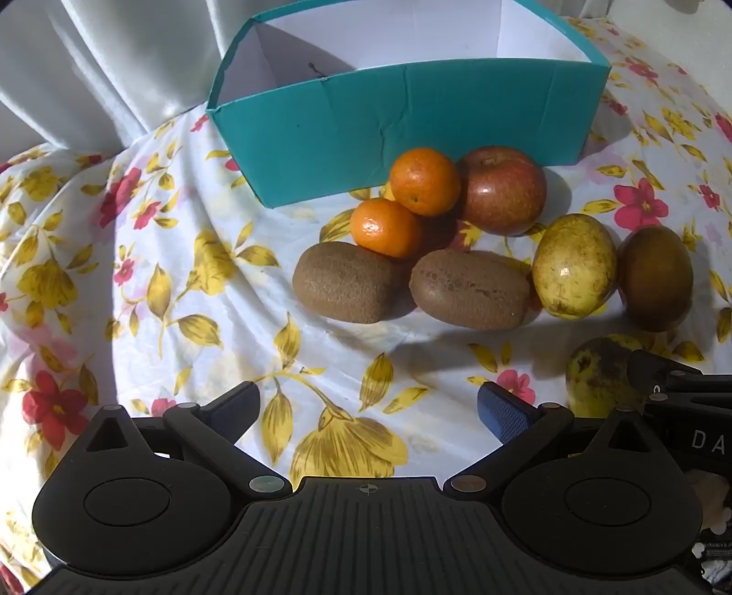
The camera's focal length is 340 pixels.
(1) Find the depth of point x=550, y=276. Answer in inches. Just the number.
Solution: 7.0
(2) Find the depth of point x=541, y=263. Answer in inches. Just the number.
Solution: 7.2
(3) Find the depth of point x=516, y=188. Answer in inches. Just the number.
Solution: 7.3
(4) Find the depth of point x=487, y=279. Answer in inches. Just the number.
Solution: 7.3
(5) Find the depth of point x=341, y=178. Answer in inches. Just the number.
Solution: 9.9
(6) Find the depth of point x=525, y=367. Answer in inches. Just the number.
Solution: 7.7
